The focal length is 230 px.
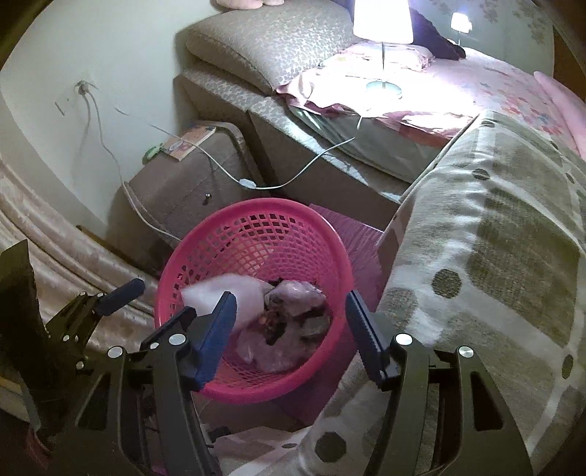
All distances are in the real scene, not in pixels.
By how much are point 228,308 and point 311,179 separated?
661mm

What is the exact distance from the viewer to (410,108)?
0.458 metres

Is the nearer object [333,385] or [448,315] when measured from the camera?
[448,315]

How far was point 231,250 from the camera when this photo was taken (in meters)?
0.288

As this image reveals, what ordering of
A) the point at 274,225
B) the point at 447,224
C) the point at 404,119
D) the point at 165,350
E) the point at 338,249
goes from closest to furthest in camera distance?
the point at 165,350
the point at 447,224
the point at 338,249
the point at 274,225
the point at 404,119

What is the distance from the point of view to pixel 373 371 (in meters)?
0.072

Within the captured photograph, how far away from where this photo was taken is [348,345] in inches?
11.62

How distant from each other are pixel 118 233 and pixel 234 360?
93.7 cm

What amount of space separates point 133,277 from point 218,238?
0.643 m

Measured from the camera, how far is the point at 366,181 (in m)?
0.582

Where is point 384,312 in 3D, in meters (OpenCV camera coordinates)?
(0.052, 0.040, 0.116)

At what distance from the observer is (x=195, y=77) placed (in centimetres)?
66.5

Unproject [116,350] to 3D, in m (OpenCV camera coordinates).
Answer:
(-0.069, 0.043, 0.062)

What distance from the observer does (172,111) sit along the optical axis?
77.9cm

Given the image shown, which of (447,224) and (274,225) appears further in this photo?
(274,225)

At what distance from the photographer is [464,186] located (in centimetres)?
12.5

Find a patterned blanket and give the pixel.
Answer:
(494, 256)

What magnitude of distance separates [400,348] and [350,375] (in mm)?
46
